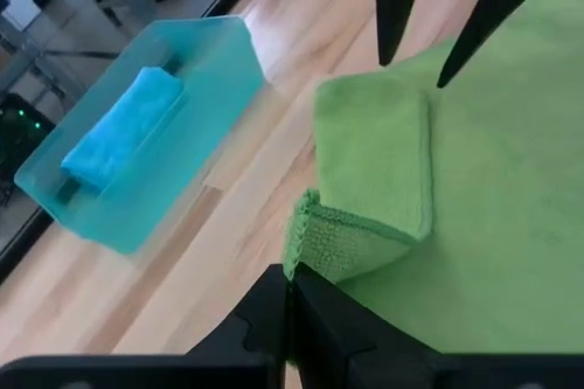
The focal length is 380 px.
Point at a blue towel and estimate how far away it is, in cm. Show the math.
Location: (102, 152)
Endpoints: (78, 180), (169, 74)
Span in pixels = sqrt((169 - 78)^2 + (180 - 74)^2) = 140 px
True span: about 16.0 cm
Distance = focal length * true span / span in pixels = 380 * 16.0 / 140 = 43.4 cm
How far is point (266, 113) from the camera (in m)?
0.376
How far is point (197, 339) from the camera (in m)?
0.271
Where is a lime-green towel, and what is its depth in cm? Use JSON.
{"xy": [505, 286], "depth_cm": 19.6}
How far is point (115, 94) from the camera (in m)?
0.468
